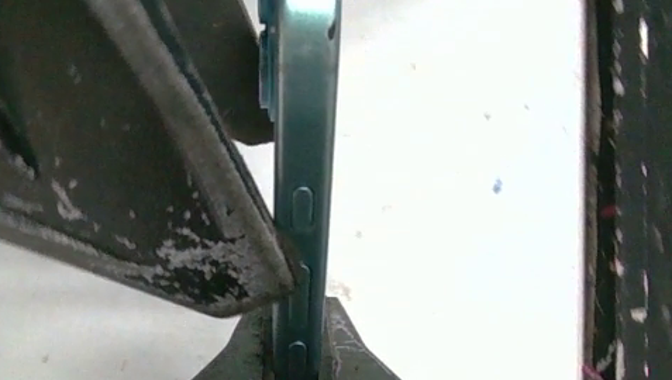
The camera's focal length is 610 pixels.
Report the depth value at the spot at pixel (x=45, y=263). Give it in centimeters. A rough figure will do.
40 cm.
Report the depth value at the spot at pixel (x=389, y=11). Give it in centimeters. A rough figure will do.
29 cm.
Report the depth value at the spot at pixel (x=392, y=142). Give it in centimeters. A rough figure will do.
28 cm.
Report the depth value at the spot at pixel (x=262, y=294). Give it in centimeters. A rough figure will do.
9 cm.
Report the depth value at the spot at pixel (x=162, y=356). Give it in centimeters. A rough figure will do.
32 cm.
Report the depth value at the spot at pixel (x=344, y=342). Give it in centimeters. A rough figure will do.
11 cm.
